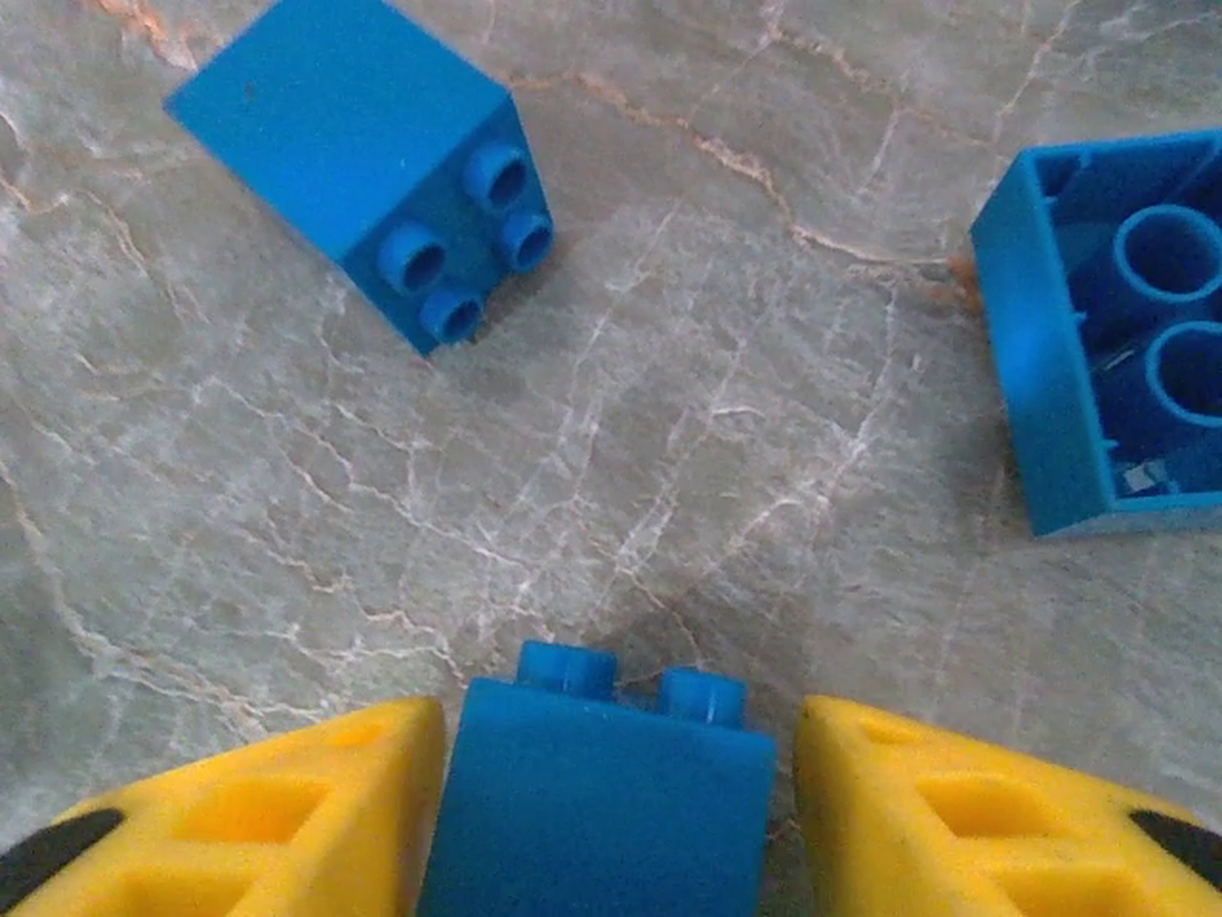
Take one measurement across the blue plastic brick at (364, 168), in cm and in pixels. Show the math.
Real size ~ 3.1 cm
Edges: (302, 234), (467, 61)
Apparent size = sqrt((467 - 302)**2 + (234 - 61)**2) = 239 px
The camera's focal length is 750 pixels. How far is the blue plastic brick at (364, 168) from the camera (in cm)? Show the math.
Depth = focal length * real size / apparent size = 750 * 3.1 / 239 = 9.7 cm
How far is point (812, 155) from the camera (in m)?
0.125
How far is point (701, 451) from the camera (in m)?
0.113
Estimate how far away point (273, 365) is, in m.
0.124
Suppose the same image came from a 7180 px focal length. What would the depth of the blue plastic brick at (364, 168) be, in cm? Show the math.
Depth = focal length * real size / apparent size = 7180 * 3.1 / 239 = 93.1 cm
